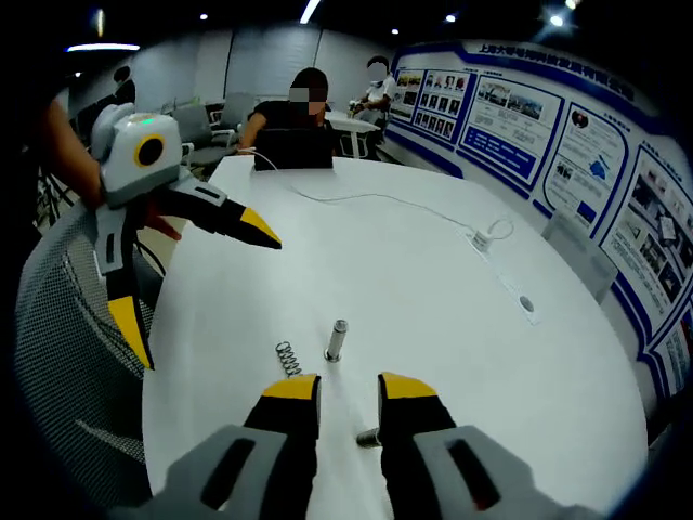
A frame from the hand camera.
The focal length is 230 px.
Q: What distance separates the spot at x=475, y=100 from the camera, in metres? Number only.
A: 1.843
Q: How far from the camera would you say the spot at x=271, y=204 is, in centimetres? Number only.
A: 41.3
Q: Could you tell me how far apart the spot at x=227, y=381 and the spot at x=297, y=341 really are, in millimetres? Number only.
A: 84
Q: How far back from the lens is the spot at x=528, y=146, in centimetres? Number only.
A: 144.2
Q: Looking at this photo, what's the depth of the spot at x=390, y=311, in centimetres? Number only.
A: 27.7
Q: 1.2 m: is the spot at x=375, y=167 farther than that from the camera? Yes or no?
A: No.
